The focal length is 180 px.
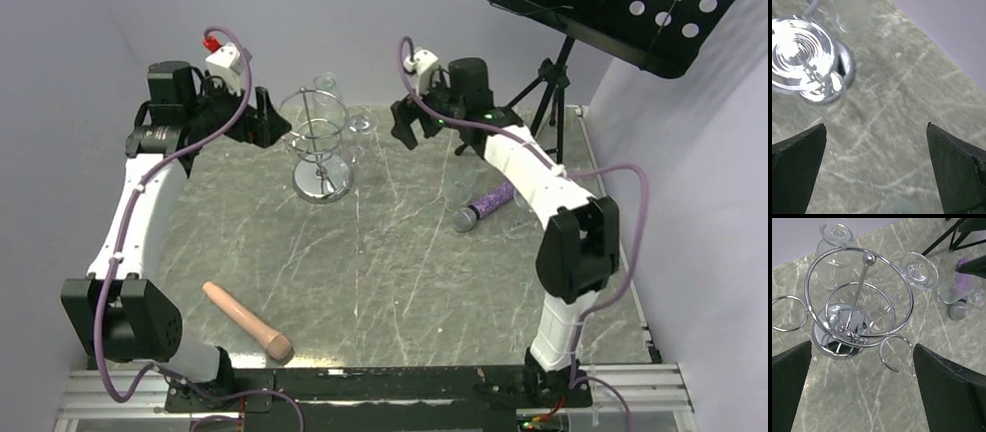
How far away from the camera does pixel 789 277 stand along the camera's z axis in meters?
0.456

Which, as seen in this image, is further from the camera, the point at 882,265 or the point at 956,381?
the point at 882,265

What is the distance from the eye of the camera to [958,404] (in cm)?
7.6

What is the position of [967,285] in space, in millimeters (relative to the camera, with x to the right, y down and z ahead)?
(252, -112, 509)

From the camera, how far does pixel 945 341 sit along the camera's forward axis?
0.529 m

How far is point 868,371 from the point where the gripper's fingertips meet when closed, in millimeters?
305

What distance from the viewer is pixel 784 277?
452mm

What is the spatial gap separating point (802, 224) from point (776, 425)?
518 millimetres

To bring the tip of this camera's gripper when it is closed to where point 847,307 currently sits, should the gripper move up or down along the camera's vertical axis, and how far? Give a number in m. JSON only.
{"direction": "up", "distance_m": 0.065}

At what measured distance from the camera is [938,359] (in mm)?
106

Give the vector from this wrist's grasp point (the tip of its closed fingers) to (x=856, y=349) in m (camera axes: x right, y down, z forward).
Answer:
(-0.040, 0.041, 0.281)

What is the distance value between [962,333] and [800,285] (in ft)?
1.636

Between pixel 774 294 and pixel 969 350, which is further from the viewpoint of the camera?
pixel 969 350

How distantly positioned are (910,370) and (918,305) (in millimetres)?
200

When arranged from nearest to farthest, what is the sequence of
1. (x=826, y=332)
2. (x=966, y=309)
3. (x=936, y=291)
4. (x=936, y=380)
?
(x=936, y=380)
(x=826, y=332)
(x=966, y=309)
(x=936, y=291)

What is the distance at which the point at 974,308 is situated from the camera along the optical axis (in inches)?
23.79

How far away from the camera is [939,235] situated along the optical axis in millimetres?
673

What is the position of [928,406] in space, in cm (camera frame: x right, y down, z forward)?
(3.2, 5.2, 11.2)

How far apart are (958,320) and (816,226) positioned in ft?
1.667

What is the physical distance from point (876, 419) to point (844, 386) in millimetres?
108

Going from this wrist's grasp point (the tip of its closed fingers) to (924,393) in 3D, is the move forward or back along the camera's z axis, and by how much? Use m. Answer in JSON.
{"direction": "back", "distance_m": 0.029}

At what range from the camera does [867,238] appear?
571 millimetres

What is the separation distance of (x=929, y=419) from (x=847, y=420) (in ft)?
1.105

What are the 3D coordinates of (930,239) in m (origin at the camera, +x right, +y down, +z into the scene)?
(0.191, -0.315, 0.653)

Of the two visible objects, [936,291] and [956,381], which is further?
[936,291]

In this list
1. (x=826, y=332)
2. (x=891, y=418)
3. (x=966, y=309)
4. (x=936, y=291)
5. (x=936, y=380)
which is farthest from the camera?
(x=936, y=291)

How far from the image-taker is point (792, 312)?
0.428 m
